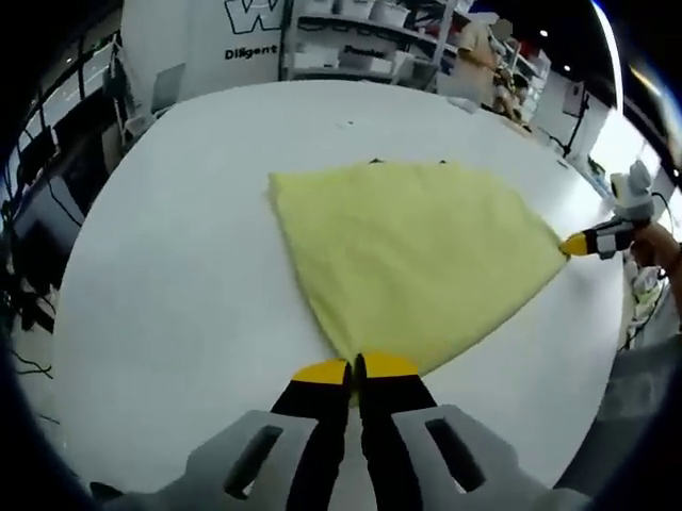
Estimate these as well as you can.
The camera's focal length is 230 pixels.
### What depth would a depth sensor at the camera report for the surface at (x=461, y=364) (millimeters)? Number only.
121

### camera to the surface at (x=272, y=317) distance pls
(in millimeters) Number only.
152

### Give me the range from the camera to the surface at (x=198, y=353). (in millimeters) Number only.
127

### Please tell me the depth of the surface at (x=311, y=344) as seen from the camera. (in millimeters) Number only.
138

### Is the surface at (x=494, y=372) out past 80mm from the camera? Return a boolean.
True

